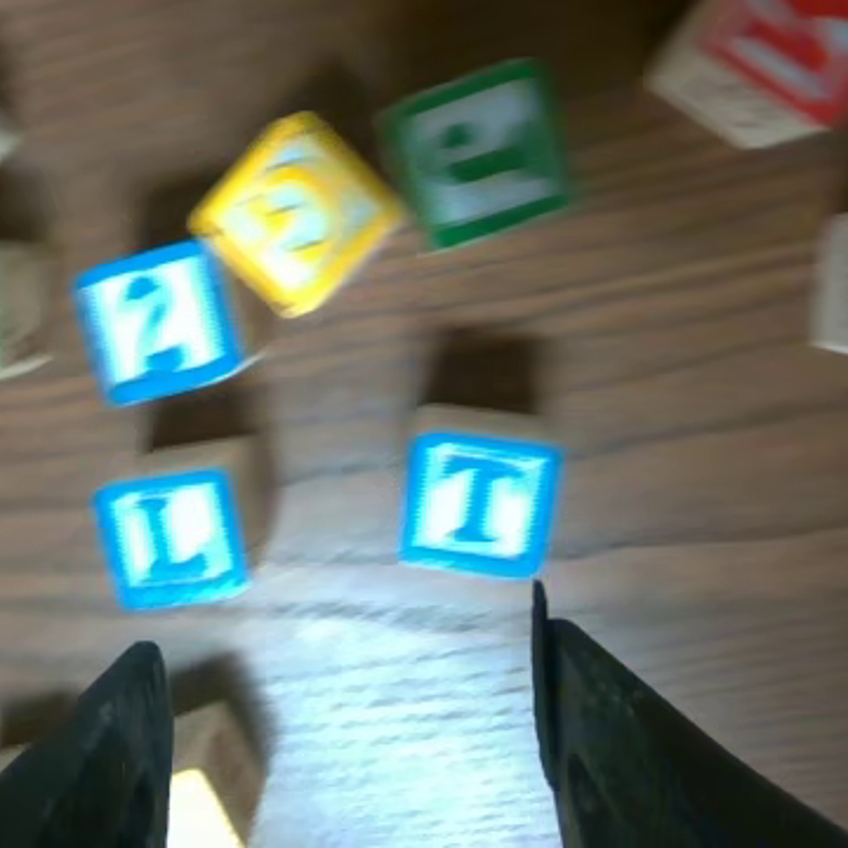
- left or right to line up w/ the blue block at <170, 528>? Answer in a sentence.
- For the blue block at <170, 528>, it's left.
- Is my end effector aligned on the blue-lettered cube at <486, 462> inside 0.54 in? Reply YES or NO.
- NO
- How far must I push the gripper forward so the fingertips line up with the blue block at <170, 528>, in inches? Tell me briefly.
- The blue block at <170, 528>: 3.0 in.
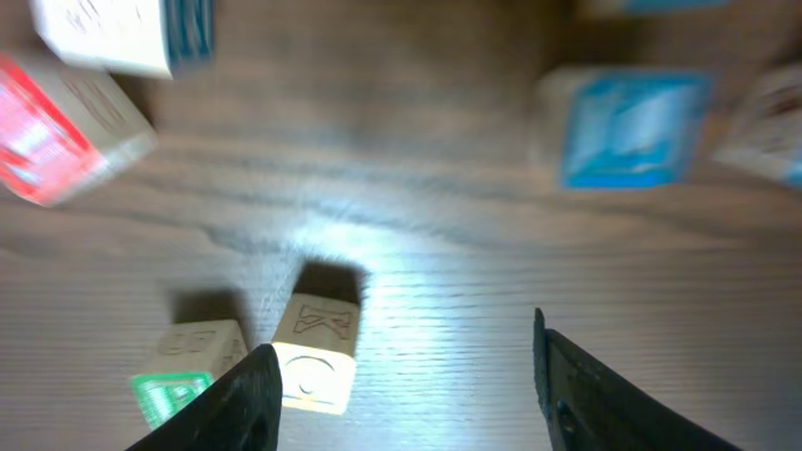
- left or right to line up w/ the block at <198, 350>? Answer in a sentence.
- For the block at <198, 350>, it's left.
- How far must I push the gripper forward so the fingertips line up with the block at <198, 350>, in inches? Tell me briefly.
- The block at <198, 350>: 2.0 in.
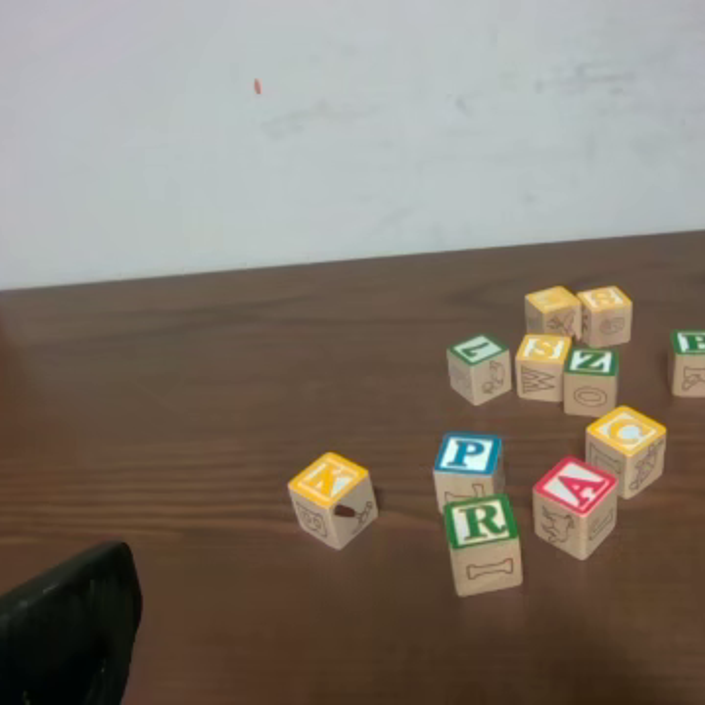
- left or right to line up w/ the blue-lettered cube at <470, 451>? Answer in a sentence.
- For the blue-lettered cube at <470, 451>, it's right.
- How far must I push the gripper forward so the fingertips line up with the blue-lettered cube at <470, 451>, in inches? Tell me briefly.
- The blue-lettered cube at <470, 451>: 7.6 in.
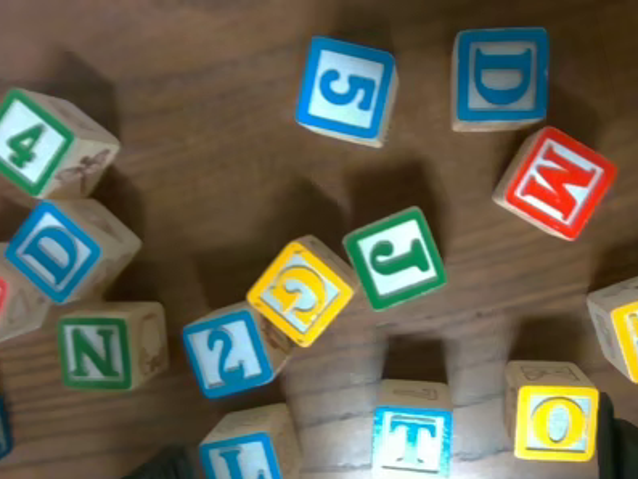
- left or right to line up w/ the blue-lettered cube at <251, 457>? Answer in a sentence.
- For the blue-lettered cube at <251, 457>, it's left.
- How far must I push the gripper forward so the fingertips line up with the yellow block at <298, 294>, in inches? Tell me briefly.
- The yellow block at <298, 294>: 4.1 in.
